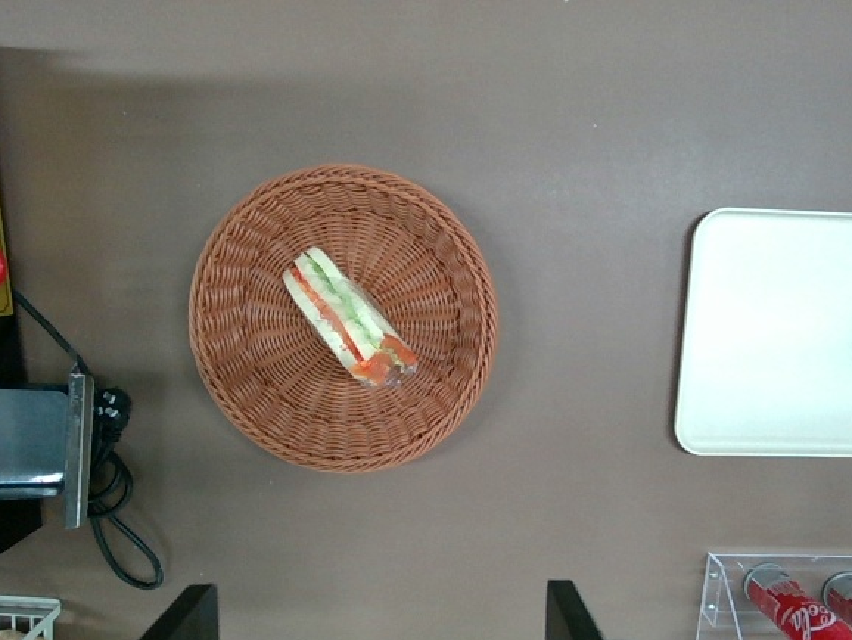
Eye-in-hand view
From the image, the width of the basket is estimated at 29.1 cm.
